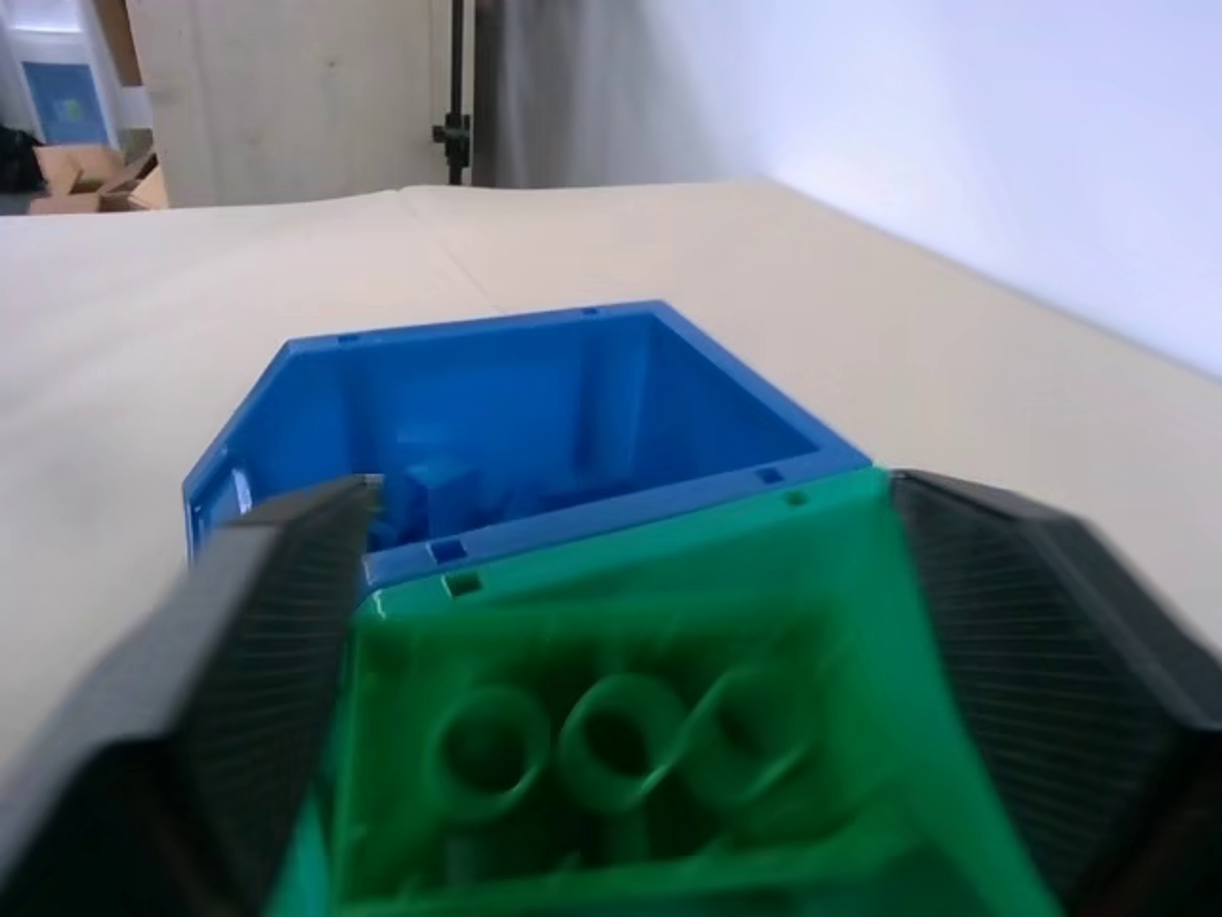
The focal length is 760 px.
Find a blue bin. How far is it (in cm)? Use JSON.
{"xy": [516, 434], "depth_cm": 28.4}
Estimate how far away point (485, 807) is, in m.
0.156
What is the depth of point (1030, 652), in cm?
7.1
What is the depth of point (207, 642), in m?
0.059
